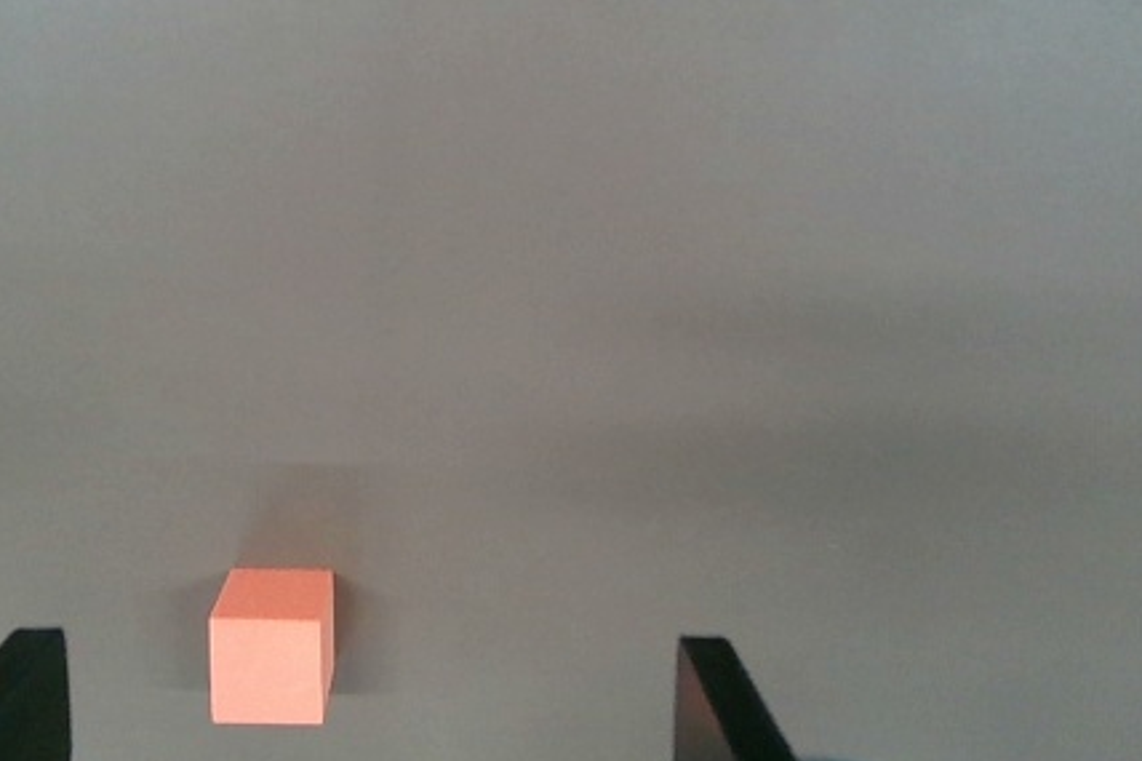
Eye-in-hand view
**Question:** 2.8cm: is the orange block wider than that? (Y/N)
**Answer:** Y

